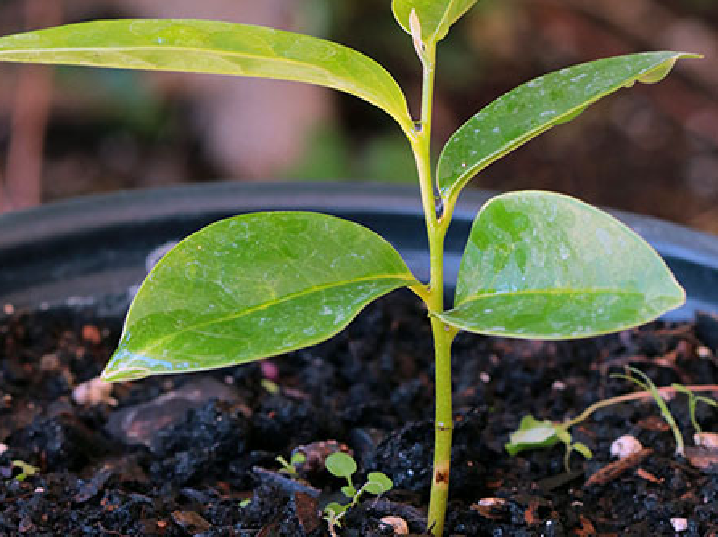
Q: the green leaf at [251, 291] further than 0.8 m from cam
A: no
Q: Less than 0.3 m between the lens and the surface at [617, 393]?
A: no
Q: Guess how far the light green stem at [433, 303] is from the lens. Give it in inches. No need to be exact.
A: I'd estimate 18 in.
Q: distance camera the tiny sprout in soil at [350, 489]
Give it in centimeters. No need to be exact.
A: Estimated at 52 cm.
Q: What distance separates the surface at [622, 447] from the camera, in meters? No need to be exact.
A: 0.55 m.
